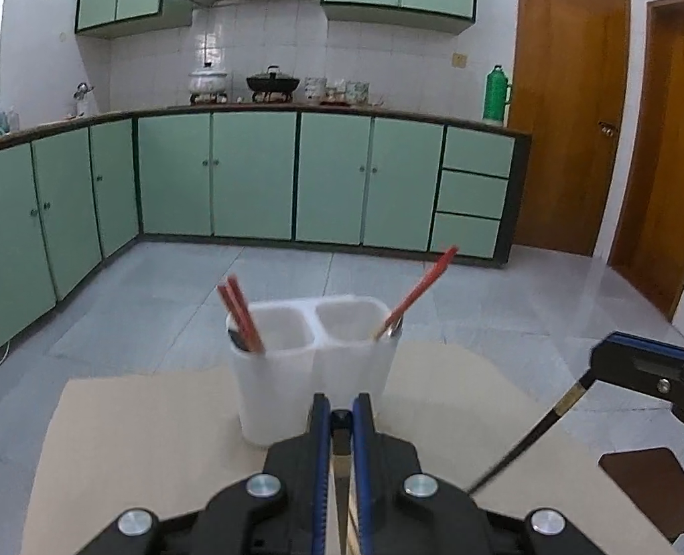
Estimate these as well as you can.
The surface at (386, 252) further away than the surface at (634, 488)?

Yes

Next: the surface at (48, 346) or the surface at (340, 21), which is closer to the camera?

surface at (48, 346)

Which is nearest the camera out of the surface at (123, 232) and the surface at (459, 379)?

surface at (459, 379)

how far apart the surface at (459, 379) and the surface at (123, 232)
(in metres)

2.08

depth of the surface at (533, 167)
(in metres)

2.46

